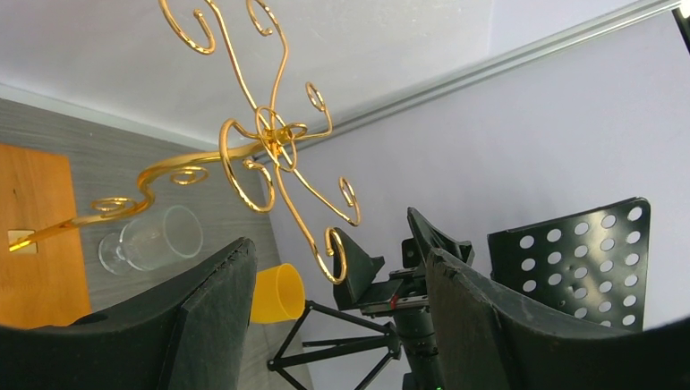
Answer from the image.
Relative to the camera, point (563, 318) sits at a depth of 0.071 m.
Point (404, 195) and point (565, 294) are 0.377 m apart.
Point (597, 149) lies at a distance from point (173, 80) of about 0.787 m.
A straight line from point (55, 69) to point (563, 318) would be 0.577 m long.
